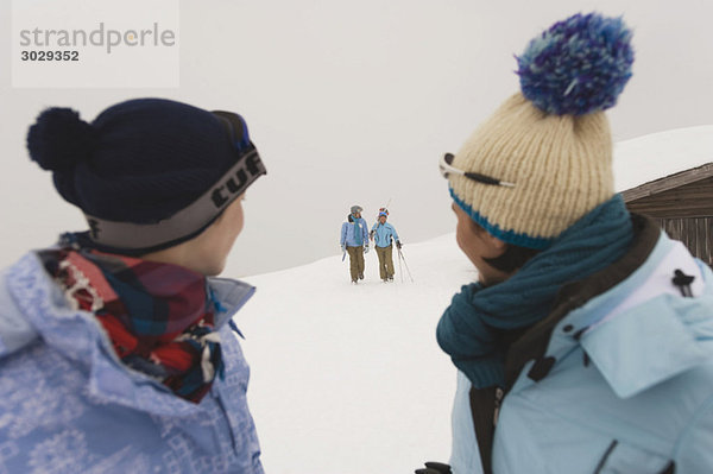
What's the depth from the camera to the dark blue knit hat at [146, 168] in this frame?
It's 60.3 cm away.
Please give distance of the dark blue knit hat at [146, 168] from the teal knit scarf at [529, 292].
50.7 cm or so.
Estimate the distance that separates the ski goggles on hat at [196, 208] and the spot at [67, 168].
Around 16.1 cm.
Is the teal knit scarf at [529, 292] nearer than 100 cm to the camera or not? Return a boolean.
true
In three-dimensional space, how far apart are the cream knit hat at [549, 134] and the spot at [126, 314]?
57.7 cm or so.
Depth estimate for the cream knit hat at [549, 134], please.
I'd say 64.0 cm.
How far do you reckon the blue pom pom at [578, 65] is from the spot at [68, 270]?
Best guess: 67.4 cm.
